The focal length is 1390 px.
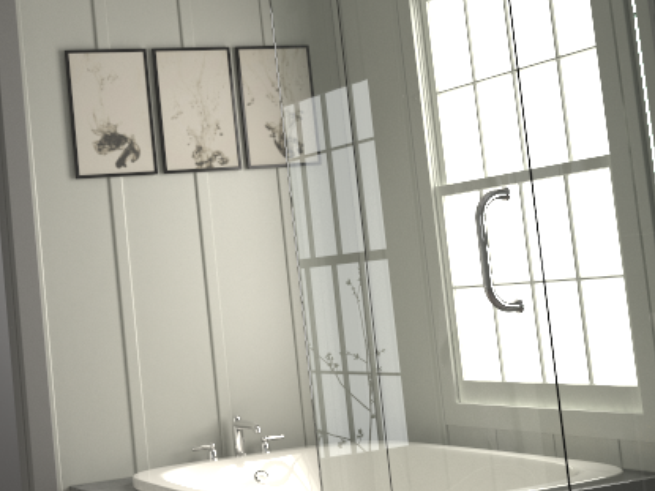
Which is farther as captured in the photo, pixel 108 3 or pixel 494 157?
pixel 108 3

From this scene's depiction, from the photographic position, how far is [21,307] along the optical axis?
185 inches

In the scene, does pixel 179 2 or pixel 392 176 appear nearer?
pixel 392 176

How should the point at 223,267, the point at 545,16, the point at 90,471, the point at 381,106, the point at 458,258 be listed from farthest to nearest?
1. the point at 223,267
2. the point at 90,471
3. the point at 381,106
4. the point at 458,258
5. the point at 545,16

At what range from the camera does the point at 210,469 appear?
15.8 ft

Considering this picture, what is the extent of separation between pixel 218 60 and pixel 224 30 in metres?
0.13

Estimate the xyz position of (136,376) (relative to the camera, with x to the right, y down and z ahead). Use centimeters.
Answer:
(-67, 46, 490)

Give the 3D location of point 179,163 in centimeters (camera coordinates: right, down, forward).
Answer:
(-54, -30, 503)

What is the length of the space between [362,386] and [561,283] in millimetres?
732

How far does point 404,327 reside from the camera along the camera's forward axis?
298 cm

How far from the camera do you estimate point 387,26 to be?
2937 millimetres

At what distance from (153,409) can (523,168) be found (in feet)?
8.63

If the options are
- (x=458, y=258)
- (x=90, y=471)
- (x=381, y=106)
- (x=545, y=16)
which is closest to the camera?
(x=545, y=16)

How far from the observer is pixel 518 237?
263cm

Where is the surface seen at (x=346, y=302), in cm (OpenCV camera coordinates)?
(4, 13, 317)

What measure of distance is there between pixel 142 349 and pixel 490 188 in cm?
249

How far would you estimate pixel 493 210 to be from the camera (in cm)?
268

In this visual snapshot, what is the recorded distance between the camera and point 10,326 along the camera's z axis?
4.76 m

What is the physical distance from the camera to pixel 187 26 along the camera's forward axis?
5099 mm

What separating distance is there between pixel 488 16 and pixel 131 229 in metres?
2.53

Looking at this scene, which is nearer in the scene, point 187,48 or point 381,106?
point 381,106

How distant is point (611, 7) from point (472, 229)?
0.56m

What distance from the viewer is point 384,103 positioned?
297 centimetres
